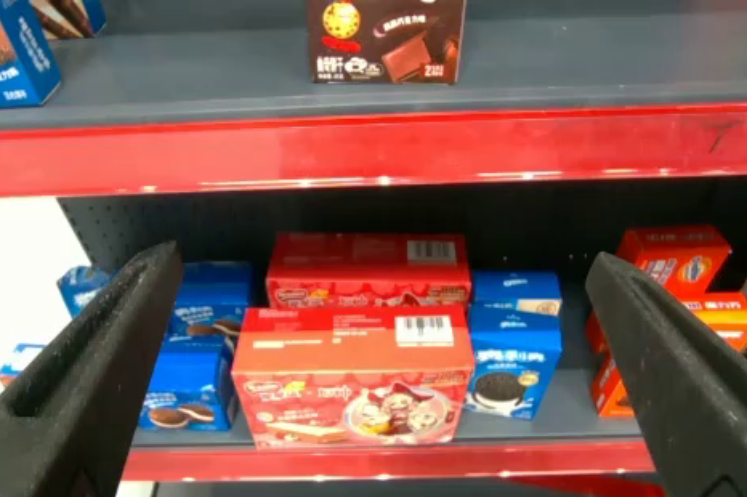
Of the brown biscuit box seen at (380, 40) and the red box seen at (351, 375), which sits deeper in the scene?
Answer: Comparing how far the brown biscuit box seen at (380, 40) and the red box seen at (351, 375) are from the camera, the farther is the red box.
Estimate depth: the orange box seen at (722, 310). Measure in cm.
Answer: The orange box seen at (722, 310) lies at roughly 48.8 centimetres from the camera.
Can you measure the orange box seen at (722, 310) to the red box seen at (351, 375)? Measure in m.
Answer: Measured in 3D, the distance from the orange box seen at (722, 310) to the red box seen at (351, 375) is 0.349 metres.
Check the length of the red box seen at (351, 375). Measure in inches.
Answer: The real-world length of the red box seen at (351, 375) comes to approximately 8.6 inches.
